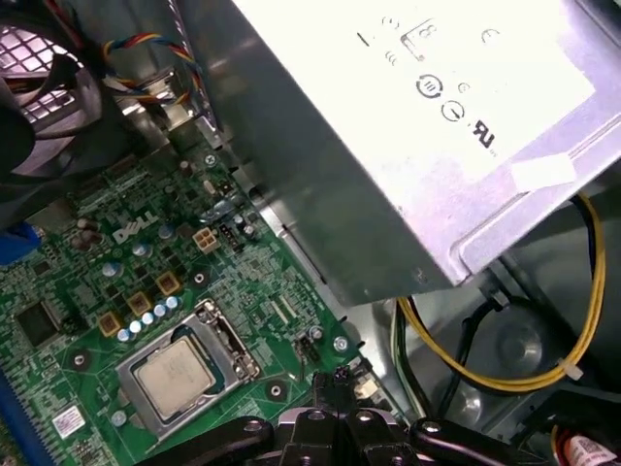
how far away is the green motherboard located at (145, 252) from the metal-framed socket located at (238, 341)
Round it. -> 7 centimeters
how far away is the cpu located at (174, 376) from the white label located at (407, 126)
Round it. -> 18 centimeters
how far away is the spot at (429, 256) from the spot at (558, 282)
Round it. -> 16 centimeters
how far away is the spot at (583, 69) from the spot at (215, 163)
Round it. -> 19 centimeters
